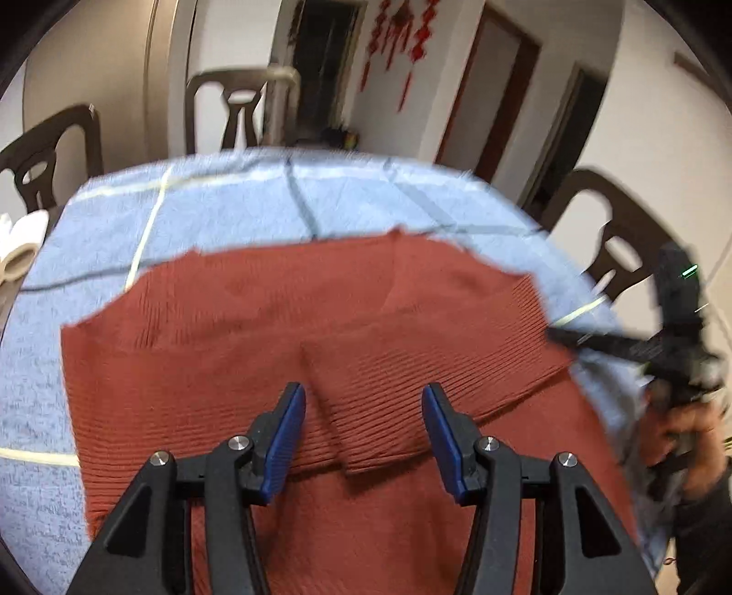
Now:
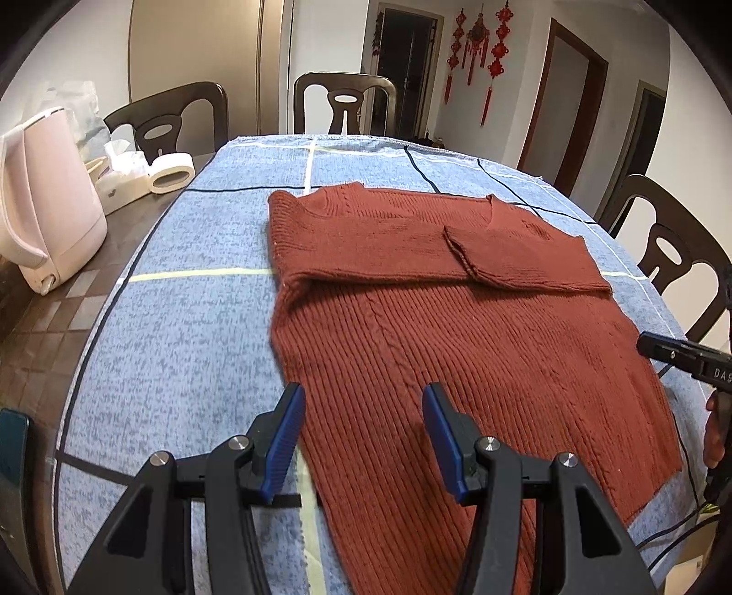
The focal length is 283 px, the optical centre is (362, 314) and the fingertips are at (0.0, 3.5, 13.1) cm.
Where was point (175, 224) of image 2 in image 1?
[6, 361]
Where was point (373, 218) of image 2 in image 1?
[193, 344]
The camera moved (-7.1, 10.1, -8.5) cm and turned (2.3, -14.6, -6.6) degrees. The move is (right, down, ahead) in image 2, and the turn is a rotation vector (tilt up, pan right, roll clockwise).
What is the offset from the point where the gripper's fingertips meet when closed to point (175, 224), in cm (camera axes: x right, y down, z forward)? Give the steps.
Match in image 1: (6, 361)
Lens distortion: too large to triangulate
Depth ~ 23.1 cm
Right of the camera ~ -19.0 cm
Down from the camera ~ -9.1 cm
Offset = (right, down, depth) - fingertips = (-19.0, -9.1, 23.1) - (0.0, 3.5, 13.1) = (-19.0, -12.6, 10.0) cm
Between the fingers? no
